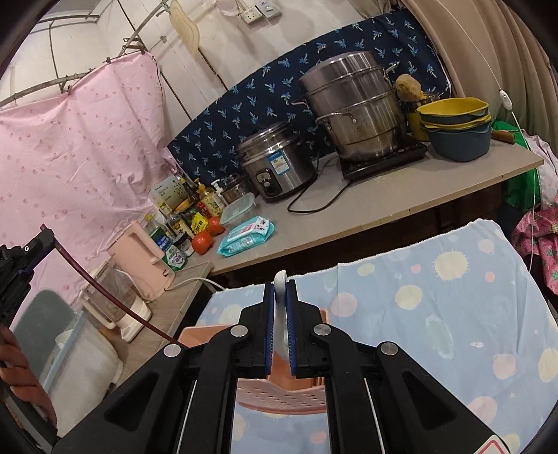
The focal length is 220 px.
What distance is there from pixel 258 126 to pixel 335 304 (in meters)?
0.864

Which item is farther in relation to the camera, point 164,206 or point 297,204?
point 164,206

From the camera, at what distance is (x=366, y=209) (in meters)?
0.475

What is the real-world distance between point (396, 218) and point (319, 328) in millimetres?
414

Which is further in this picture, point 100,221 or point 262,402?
point 100,221

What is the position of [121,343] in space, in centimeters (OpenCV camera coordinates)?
(-50.7, 34.7, 48.5)

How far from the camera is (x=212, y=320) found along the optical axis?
0.454m

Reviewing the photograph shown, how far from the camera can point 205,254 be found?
0.764 metres

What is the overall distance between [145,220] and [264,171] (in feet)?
2.010

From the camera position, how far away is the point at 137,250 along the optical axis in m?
0.577

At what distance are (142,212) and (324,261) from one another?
2.791 ft

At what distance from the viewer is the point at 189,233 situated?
0.911 metres

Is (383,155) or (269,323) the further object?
(383,155)

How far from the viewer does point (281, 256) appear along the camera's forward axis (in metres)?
0.547

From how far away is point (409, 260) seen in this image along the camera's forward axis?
32.6cm

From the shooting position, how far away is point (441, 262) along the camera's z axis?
280 mm

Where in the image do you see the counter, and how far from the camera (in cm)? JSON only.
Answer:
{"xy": [453, 307], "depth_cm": 21.4}

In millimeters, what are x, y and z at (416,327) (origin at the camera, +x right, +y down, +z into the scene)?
(184, 124, 229)

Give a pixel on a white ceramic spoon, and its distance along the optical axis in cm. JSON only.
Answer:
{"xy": [279, 314], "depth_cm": 11.7}
